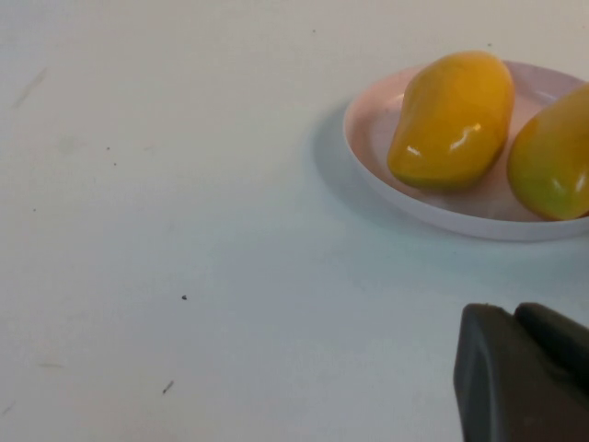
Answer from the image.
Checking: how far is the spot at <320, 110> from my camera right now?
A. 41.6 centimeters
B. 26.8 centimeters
A
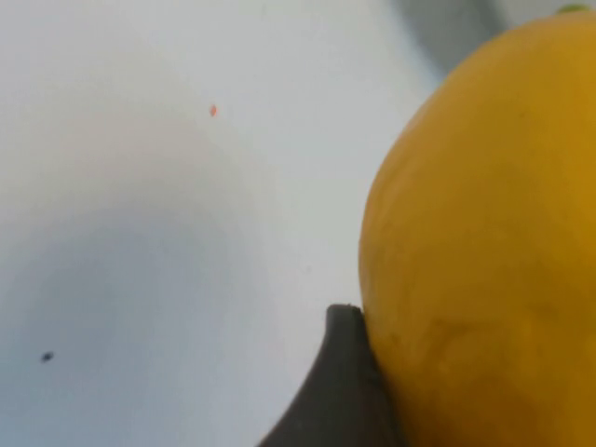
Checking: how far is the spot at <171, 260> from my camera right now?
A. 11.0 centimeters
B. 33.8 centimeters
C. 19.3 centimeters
C
